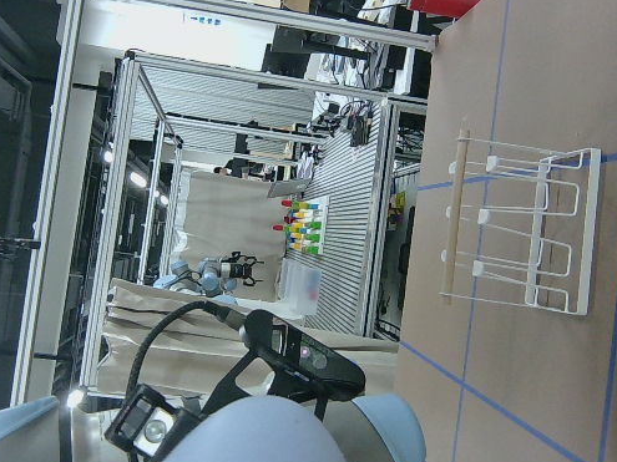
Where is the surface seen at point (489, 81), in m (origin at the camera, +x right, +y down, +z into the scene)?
(0.366, -0.304, 1.169)

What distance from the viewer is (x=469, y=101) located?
4.125 ft

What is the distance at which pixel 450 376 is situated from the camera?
1190 mm

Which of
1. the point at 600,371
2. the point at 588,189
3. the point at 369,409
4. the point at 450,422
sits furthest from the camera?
the point at 450,422

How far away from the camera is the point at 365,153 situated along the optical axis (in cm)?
227.0

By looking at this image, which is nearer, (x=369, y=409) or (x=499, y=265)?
(x=369, y=409)

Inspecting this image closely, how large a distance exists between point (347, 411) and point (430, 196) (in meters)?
1.027

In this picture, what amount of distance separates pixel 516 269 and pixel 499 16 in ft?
1.736

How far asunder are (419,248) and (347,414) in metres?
1.039

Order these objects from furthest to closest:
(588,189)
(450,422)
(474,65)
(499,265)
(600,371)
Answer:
(474,65) > (450,422) > (499,265) > (588,189) > (600,371)

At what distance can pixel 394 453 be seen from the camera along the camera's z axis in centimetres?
44.6

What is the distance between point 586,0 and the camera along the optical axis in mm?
862

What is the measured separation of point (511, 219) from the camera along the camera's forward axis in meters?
1.014

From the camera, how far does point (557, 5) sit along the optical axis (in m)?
0.939

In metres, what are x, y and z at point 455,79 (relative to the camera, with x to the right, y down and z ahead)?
(0.344, -0.356, 1.347)

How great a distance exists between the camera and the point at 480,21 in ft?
4.086

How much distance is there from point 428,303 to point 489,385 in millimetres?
350

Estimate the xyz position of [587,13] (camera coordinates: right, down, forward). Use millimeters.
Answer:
(414, -324, 855)

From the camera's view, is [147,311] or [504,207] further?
[147,311]

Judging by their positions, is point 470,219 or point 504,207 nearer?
point 504,207

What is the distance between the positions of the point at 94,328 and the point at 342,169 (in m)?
1.302

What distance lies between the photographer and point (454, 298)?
1.211m

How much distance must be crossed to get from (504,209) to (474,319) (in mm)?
222
